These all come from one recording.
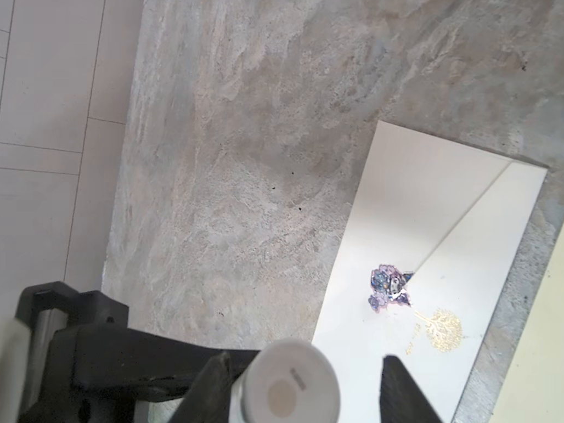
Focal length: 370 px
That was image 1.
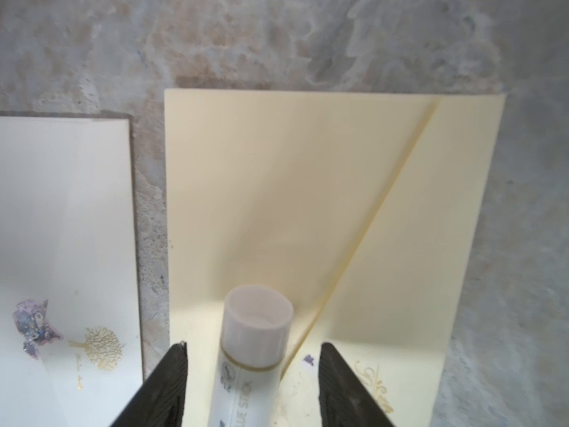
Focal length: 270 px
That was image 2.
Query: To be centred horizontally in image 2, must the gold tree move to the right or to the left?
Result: right
